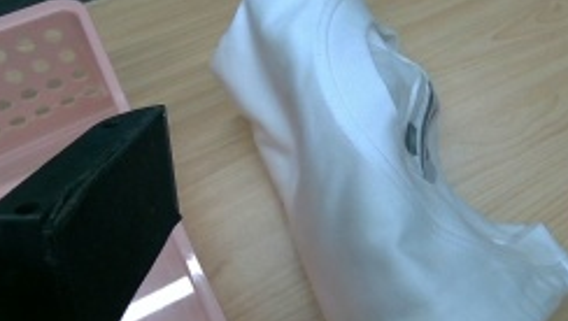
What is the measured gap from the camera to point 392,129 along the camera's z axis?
0.201 metres

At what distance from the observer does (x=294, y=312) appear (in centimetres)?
26.7

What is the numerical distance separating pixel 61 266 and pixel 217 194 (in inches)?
9.34

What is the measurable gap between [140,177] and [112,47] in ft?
1.027

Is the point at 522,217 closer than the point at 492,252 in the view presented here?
No

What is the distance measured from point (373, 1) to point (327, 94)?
192mm

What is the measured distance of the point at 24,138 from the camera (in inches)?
13.06

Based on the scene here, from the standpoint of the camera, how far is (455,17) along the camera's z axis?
13.94 inches

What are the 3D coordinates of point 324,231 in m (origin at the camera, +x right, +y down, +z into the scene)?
(0.017, 0.029, 0.210)

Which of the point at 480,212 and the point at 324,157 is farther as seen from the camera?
the point at 480,212

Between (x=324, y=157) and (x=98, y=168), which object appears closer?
(x=98, y=168)

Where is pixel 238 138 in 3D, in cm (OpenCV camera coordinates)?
(-2.8, -1.4, 32.4)

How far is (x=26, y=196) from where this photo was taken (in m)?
0.072

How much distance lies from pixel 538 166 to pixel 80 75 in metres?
0.281

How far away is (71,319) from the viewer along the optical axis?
7.2 centimetres

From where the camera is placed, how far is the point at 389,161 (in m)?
0.194

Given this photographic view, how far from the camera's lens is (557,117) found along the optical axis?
0.303 metres

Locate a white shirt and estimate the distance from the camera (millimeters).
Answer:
[364,198], 190 millimeters
